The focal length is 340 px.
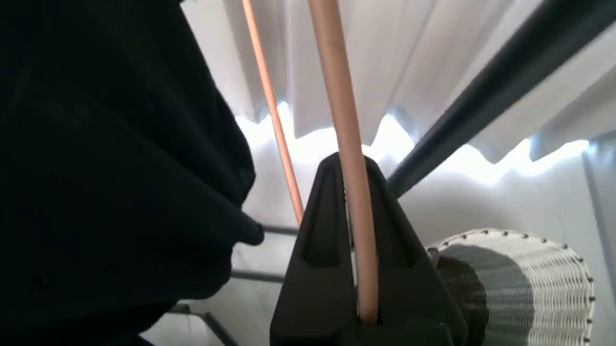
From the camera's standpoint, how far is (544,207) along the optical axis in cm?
110.3

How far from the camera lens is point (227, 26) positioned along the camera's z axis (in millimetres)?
714

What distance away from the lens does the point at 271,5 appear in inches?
26.20

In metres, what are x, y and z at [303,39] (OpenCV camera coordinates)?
(-0.008, -0.284, 0.714)

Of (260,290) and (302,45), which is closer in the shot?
(302,45)

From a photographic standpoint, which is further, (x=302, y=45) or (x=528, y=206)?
(x=528, y=206)

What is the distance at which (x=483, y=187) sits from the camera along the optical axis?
3.660ft

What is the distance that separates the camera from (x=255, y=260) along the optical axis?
104.8cm

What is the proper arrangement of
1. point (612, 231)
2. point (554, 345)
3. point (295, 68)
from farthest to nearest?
point (612, 231), point (295, 68), point (554, 345)

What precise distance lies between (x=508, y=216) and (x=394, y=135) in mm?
461

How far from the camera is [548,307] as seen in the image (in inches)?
26.20

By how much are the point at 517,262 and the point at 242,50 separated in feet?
2.603

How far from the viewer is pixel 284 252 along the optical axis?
1.053 metres

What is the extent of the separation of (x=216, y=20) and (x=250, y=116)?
0.406m

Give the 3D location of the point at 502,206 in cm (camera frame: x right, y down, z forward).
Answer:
(64.6, 11.0, 110.2)

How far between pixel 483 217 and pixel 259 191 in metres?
0.736

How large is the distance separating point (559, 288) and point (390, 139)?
63.5 centimetres

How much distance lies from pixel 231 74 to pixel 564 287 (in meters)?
0.870

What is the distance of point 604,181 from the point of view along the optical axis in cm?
107.2

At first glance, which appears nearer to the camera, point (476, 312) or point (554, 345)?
point (554, 345)

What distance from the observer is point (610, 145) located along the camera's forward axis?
1.071 m

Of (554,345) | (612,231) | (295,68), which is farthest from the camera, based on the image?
(612,231)

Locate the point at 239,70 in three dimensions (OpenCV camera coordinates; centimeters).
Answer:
(-17.1, -25.7, 85.2)
